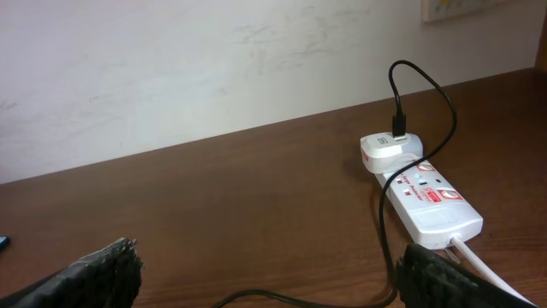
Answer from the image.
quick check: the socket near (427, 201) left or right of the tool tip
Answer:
right
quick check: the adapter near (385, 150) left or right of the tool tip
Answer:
right
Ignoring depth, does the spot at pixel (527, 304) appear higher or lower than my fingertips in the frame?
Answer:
lower
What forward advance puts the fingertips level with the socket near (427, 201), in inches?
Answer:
6.9 in
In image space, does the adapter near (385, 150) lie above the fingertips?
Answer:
yes
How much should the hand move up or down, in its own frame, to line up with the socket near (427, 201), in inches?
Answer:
down by 3.8 in
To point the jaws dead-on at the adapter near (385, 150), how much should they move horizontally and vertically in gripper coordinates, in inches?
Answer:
right by 5.5 in, then down by 2.7 in
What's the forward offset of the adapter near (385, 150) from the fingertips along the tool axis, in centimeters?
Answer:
24.1 cm
